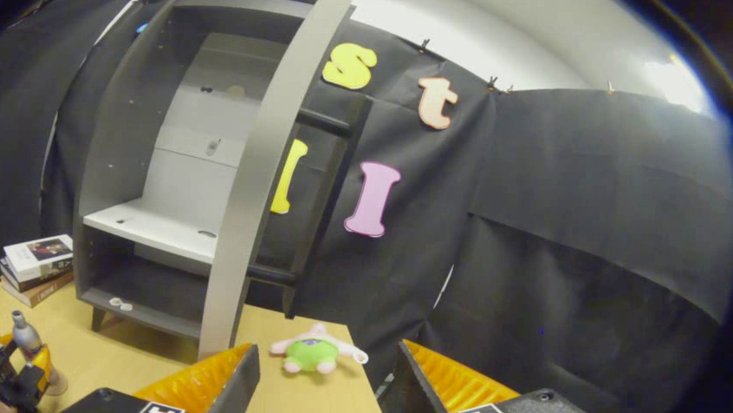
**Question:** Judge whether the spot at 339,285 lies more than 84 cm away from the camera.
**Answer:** Yes

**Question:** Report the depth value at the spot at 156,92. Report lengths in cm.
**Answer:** 48.8 cm

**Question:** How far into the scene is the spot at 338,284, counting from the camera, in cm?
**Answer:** 105.8 cm

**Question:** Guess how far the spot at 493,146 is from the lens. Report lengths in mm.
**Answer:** 1188 mm

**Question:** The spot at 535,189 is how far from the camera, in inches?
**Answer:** 36.4 in

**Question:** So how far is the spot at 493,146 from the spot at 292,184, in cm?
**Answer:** 91.8 cm

